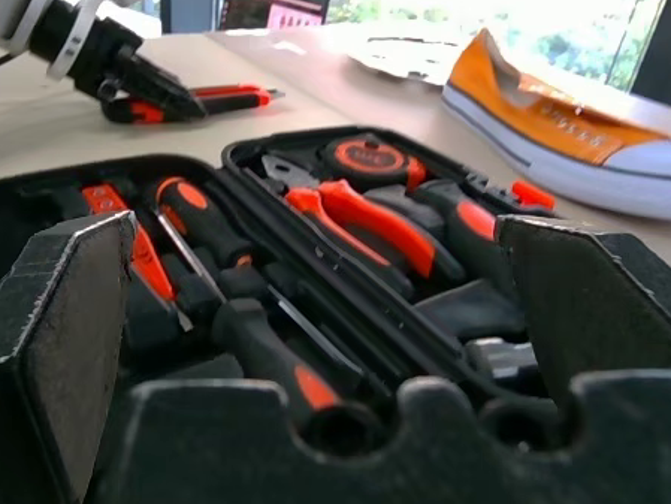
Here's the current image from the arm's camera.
Prompt: How far is point (x=138, y=202) located from point (x=99, y=331), in centimetres? Roughly is fine.
Response: A straight line from point (x=138, y=202) to point (x=99, y=331) would be 25 cm long.

Prompt: Determine whether point (x=502, y=374) is positioned farther from the camera than point (x=266, y=124).
Response: Nope

Prompt: What is the direct line distance between point (x=79, y=400) and point (x=271, y=476), in centimetres? Roughly is fine.
Response: Point (x=79, y=400) and point (x=271, y=476) sit about 3 cm from each other.

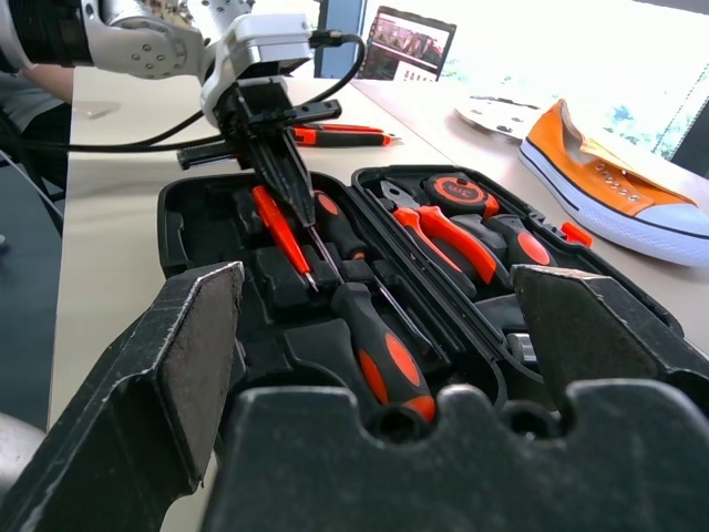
Prompt: How far is point (x=180, y=203) located from point (x=243, y=149), in centimetres? Roughly is fine.
Response: A straight line from point (x=180, y=203) to point (x=243, y=149) would be 6 cm long.

Prompt: Determine whether point (x=644, y=239) is positioned farther from the camera than point (x=243, y=149).
Response: Yep

Prompt: What is the direct line distance between point (x=644, y=239) and point (x=206, y=328), in centimetres? Roughly is fine.
Response: Point (x=644, y=239) and point (x=206, y=328) sit about 42 cm from each other.

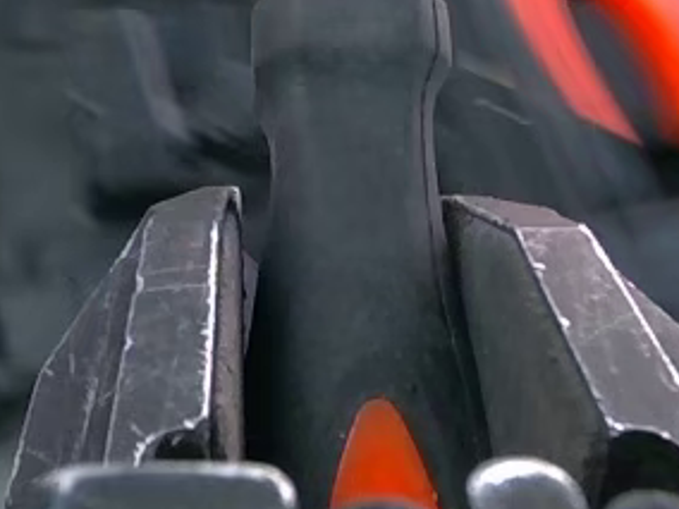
Prompt: How far is point (x=185, y=273) located from point (x=622, y=309), in centimetres? Roughly is fine.
Response: A straight line from point (x=185, y=273) to point (x=622, y=309) would be 3 cm long.

Prompt: Determine whether point (x=297, y=216) is positioned farther from the camera than point (x=82, y=170).
Response: Nope

Prompt: What is the direct line distance between point (x=82, y=170) and point (x=266, y=103), in centimetres? Roughly is fine.
Response: Point (x=82, y=170) and point (x=266, y=103) sit about 13 cm from each other.

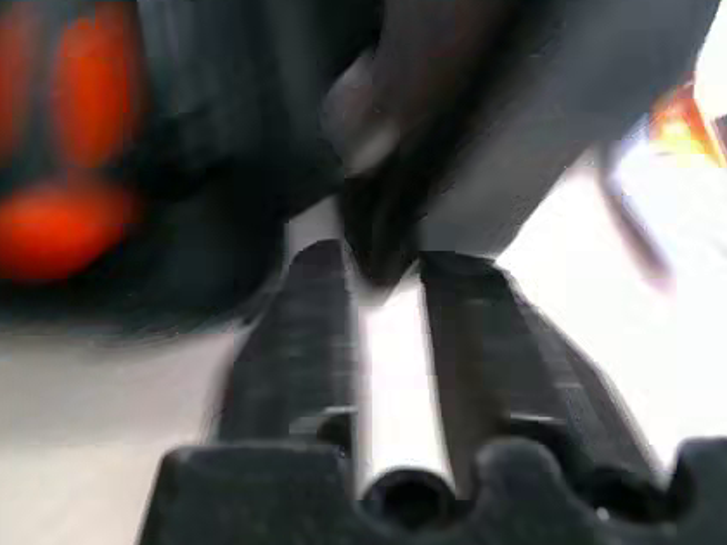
Prompt: How far is point (x=165, y=255) located from point (x=701, y=25), in centimetres? Roughly is fine.
Response: A straight line from point (x=165, y=255) to point (x=701, y=25) would be 10 cm long.

Prompt: Determine whether point (x=712, y=532) is positioned farther from the camera than point (x=539, y=11).
Response: Nope

Prompt: What is the direct line distance between point (x=333, y=544) and point (x=495, y=360), in centimetres? Roughly is fine.
Response: Point (x=333, y=544) and point (x=495, y=360) sit about 3 cm from each other.

